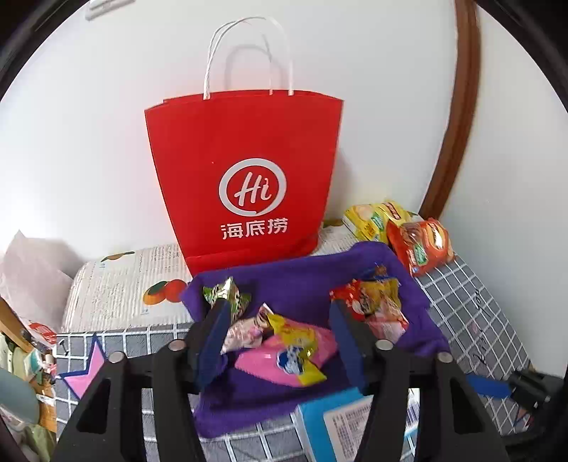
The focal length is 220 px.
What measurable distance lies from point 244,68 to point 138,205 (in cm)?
29.4

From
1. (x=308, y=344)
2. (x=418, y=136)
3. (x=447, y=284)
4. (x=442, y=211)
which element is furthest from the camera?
(x=442, y=211)

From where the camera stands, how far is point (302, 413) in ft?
0.535

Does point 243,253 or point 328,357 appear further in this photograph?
point 243,253

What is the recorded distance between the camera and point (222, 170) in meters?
0.232

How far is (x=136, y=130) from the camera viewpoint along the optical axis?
0.249m

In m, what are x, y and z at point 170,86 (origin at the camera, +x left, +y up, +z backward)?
(0.159, 0.234, -0.226)

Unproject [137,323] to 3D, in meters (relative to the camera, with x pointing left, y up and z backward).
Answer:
(0.219, -0.118, -0.268)

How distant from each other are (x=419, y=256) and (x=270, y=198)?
0.297 m

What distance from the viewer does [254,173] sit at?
9.69 inches

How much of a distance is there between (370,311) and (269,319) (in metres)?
0.141

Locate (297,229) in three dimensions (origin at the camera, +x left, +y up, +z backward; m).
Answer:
(-0.027, 0.026, -0.330)

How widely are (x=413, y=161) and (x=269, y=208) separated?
44.7 cm

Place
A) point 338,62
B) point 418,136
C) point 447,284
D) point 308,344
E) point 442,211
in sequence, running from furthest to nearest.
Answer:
point 442,211, point 418,136, point 447,284, point 338,62, point 308,344

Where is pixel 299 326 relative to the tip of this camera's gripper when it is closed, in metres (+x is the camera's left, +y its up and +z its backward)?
(-0.023, -0.059, -0.114)

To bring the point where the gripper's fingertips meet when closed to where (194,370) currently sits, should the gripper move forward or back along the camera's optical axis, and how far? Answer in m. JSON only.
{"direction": "back", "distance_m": 0.066}

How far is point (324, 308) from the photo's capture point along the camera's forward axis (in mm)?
314

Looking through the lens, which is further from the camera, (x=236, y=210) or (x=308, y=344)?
(x=236, y=210)

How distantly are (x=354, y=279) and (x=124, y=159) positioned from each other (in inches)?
17.23

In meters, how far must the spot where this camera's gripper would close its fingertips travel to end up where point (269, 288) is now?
0.199

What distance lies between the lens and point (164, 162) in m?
0.204

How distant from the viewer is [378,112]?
1.164 feet

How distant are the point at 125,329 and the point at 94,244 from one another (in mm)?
222

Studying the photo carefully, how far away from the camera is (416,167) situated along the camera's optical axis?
48.8cm

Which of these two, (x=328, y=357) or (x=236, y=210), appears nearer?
(x=328, y=357)

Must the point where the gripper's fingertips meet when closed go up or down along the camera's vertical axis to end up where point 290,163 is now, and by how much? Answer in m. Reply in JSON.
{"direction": "up", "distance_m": 0.134}

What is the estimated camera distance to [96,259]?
1.147 feet
